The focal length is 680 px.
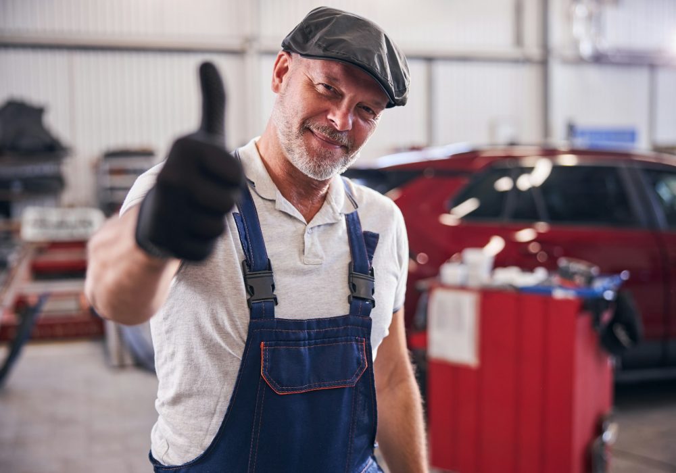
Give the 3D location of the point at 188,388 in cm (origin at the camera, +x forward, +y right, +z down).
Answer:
(123, -27, 27)

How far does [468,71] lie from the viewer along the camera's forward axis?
35.0 ft

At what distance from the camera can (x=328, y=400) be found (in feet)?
4.34

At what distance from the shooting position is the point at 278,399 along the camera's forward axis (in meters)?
1.26

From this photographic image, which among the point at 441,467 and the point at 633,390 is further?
the point at 633,390

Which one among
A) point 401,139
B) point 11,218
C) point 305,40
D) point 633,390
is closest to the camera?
point 305,40

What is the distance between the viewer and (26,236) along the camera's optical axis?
5191mm

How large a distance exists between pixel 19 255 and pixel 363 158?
5.22m

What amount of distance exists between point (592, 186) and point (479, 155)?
0.77m

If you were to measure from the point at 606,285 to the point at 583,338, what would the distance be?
328 millimetres

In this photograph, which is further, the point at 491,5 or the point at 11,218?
the point at 491,5

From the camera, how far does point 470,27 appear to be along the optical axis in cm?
1066

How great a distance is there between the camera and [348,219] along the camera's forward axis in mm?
1463

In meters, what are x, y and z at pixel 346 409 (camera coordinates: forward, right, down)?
(1.36, 0.02, 0.35)

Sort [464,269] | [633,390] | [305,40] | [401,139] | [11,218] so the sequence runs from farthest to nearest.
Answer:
[401,139] > [11,218] > [633,390] > [464,269] > [305,40]

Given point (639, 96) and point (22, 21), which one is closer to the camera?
point (22, 21)

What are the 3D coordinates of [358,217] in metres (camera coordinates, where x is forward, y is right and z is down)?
(1.50, 0.05, -0.04)

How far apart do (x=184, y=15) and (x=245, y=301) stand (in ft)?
28.9

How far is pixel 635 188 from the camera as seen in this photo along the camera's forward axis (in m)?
4.33

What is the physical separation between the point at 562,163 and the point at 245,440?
3.58 metres

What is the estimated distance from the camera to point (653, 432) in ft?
13.0

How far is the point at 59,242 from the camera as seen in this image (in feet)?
24.3

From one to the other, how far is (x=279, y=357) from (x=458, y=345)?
2199mm
